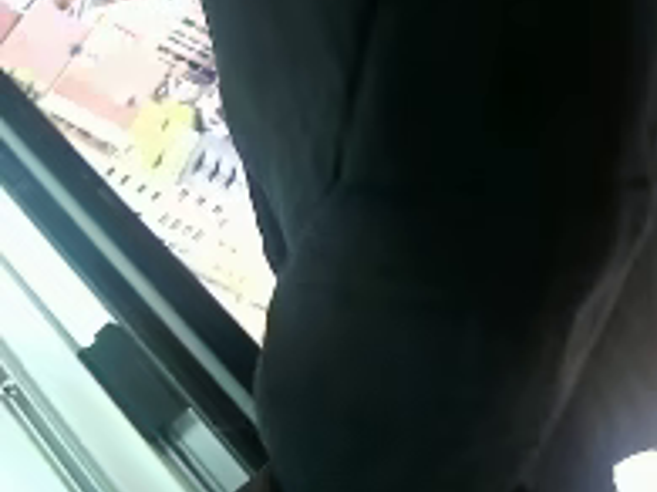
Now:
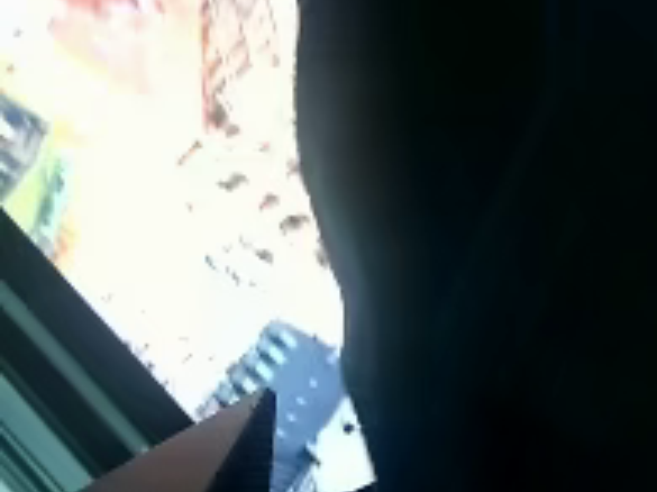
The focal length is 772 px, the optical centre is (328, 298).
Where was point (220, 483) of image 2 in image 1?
on the gripper
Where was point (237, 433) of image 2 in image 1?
on the gripper
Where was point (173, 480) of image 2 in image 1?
on the gripper
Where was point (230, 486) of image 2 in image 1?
on the gripper
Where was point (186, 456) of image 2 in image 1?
on the gripper
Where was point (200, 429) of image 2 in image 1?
on the gripper
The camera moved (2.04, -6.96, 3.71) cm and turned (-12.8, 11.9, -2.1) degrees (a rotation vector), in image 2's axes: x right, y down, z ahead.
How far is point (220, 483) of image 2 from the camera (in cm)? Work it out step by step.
In image 1: it moves with the camera, so can't triangulate
Depth by eye ~ 12.8 cm
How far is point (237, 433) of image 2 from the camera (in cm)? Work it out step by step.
In image 1: it moves with the camera, so can't triangulate
Depth by eye ~ 13.9 cm
